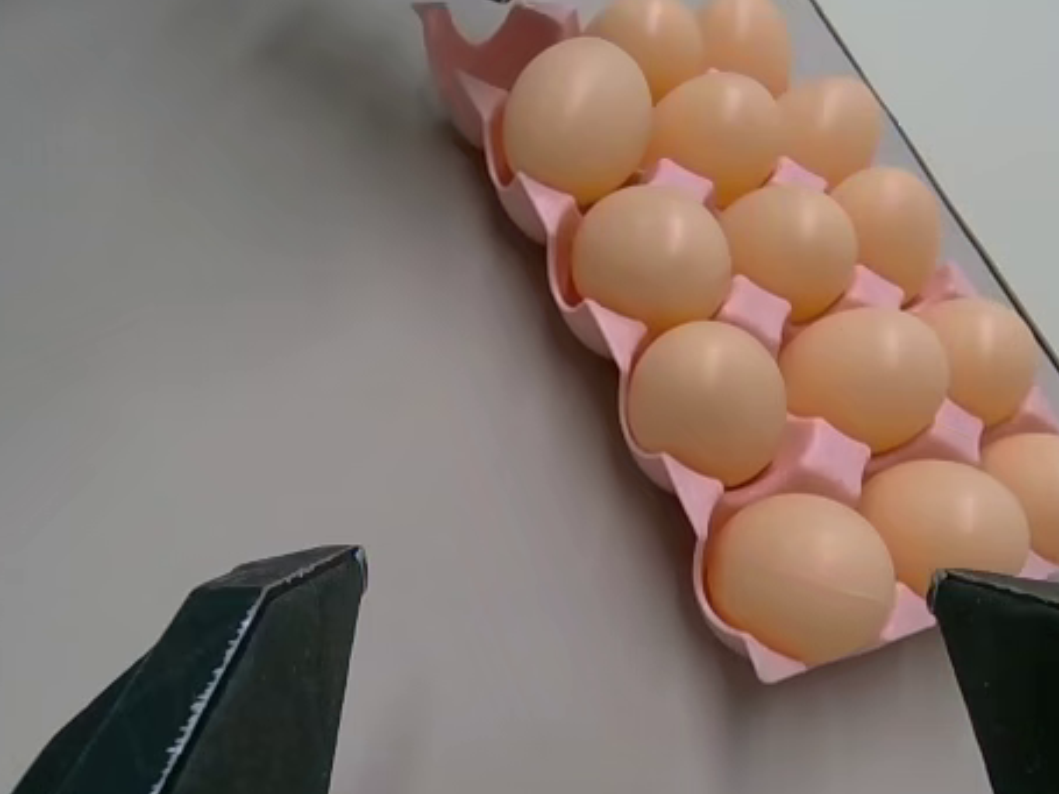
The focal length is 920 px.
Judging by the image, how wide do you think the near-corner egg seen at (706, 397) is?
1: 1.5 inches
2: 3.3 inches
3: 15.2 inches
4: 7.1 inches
1
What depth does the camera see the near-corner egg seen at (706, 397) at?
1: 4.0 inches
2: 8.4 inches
2
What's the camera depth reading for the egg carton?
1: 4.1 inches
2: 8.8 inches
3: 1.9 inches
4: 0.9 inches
2
